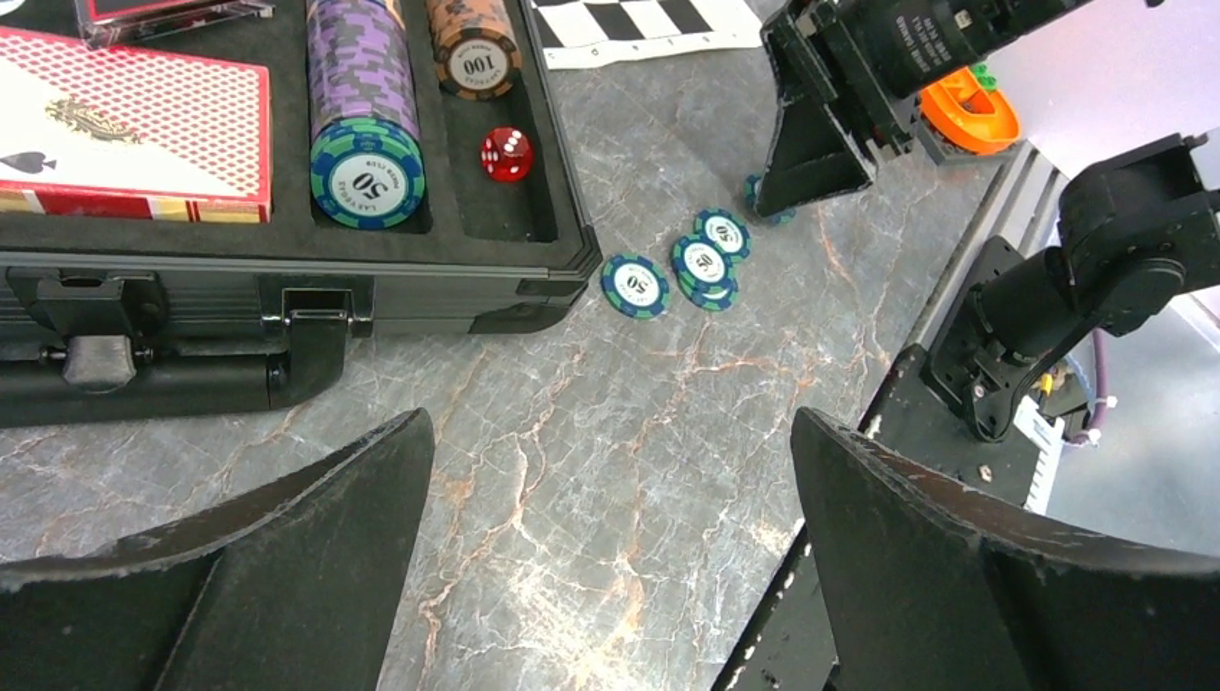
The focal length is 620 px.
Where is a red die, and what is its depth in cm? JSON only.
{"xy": [505, 144], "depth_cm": 27.5}
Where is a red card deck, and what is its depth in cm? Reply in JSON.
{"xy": [137, 125], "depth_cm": 19.4}
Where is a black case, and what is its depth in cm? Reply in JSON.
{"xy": [235, 303], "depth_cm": 20.4}
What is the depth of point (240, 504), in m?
0.091
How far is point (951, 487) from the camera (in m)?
0.097
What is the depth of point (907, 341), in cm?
42.3
